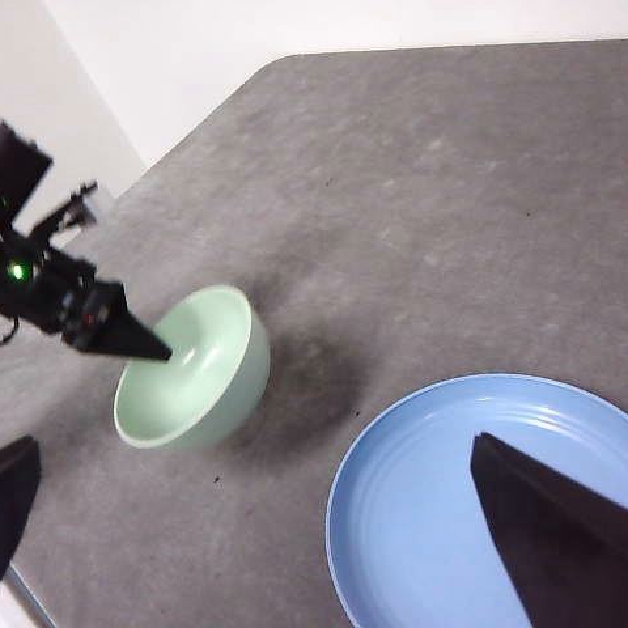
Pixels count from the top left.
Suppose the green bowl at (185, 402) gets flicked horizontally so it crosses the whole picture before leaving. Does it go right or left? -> Right.
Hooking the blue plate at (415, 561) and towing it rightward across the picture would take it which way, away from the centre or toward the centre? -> Away from the centre.
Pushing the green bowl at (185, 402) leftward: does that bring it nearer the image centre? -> No.
